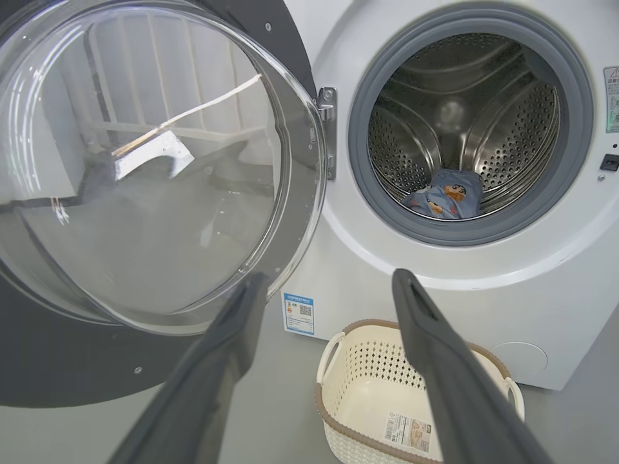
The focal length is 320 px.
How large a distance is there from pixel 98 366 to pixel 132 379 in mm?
46

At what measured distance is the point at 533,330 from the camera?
1.564ft

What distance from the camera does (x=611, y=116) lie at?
327mm

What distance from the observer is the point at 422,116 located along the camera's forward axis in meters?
0.68

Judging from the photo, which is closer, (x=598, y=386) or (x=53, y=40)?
(x=53, y=40)

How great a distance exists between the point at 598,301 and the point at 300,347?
1.728ft

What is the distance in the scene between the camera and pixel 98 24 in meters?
0.20

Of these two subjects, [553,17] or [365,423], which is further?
[365,423]

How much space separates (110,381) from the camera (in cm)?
28.1

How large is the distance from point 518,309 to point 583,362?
28.5 cm

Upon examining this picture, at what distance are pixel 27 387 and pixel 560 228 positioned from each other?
23.05 inches

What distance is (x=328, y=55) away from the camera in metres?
0.40

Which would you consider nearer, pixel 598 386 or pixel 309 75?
pixel 309 75

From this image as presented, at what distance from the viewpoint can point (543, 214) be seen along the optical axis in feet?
1.35

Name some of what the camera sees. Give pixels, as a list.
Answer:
- open door (119, 167)

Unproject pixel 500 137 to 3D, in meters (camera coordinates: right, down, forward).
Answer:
(0.370, -0.183, 0.571)

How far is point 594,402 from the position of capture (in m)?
0.50

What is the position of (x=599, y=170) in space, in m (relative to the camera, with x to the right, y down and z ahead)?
(0.368, -0.078, 0.357)
